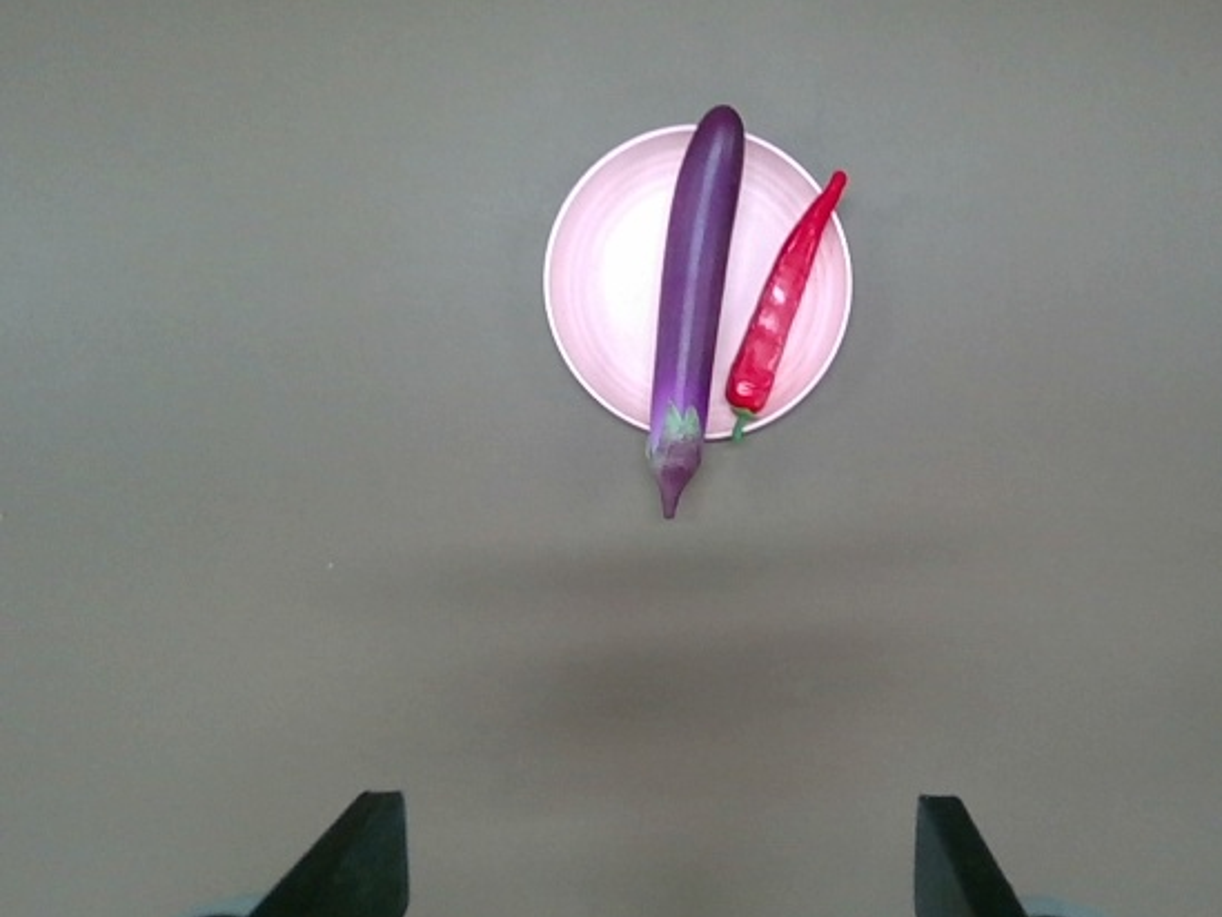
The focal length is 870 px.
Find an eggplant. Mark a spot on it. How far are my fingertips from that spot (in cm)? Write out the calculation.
Where the fingertips would meet: pixel (665, 814), depth ≈ 16.4 cm
Eggplant: pixel (708, 176), depth ≈ 52.3 cm
Ahead = object depth - fingertip depth = 52.3 - 16.4 = 35.9 cm
Right of the fingertips ≈ 0.4 cm
Down from the fingertips ≈ -25.1 cm
Distance = √(ahead² + right² + down²) = √(35.9² + 0.4² + (-25.1)²) = 43.8 cm
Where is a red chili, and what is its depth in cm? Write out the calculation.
Position in the image: (760, 357)
Opposite edges: (734, 425), (815, 198)
Span in pixels = √((815 - 734)² + (425 - 198)²) = 241 px
Actual span ≈ 15.4 cm
Distance from the camera = focal length × actual span / span in pixels = 870 × 15.4 / 241 = 55.6 cm
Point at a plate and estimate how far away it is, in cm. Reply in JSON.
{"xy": [611, 228], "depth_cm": 57.3}
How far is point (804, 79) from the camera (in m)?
0.565
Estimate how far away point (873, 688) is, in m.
0.624
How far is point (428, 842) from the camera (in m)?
0.634
